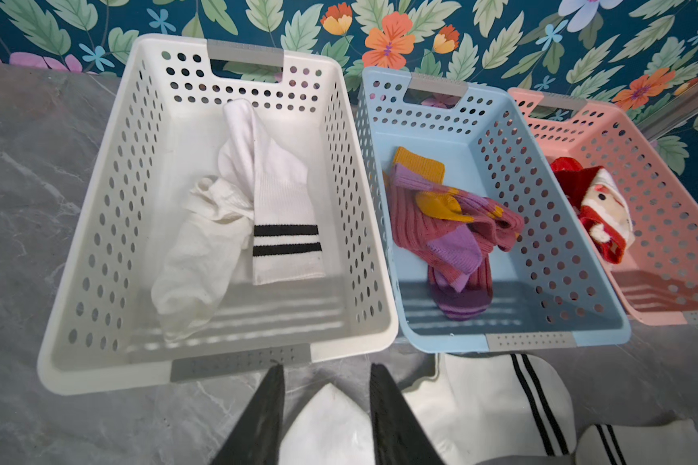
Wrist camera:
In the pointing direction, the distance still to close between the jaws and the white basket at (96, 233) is 10.0 centimetres.
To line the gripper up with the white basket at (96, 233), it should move 16.1 centimetres to the left and 0.0 centimetres up.
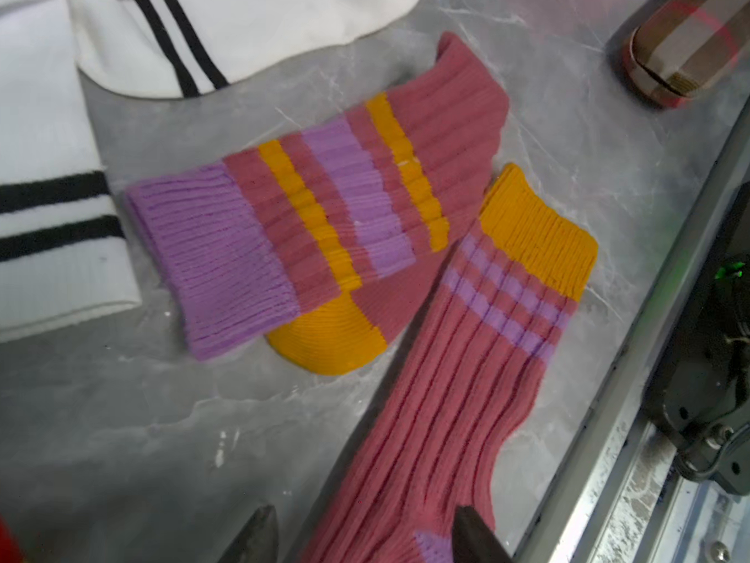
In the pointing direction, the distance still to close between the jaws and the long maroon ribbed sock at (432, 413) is 6.6 centimetres.
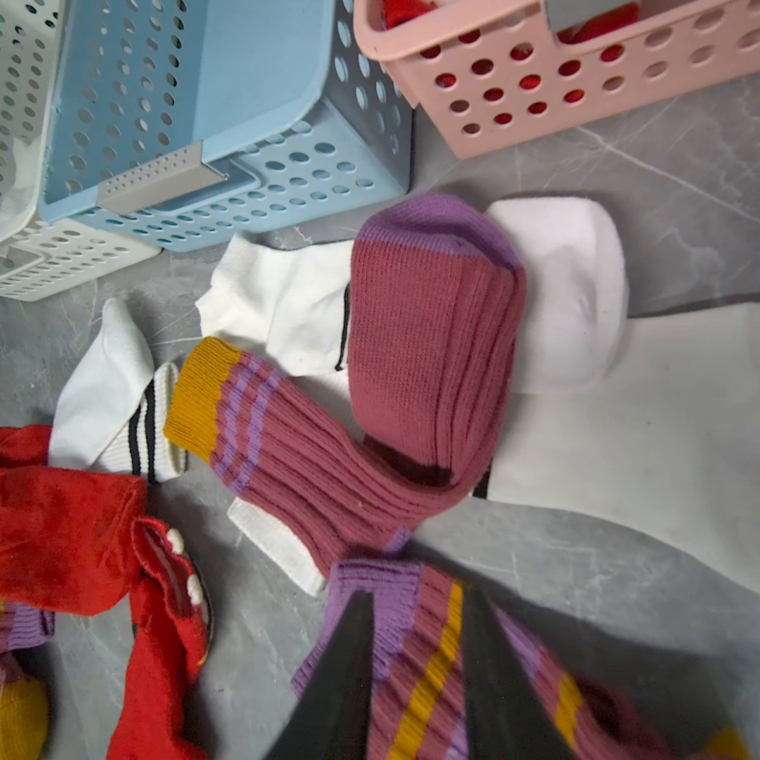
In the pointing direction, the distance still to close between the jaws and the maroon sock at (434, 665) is 4.5 centimetres.
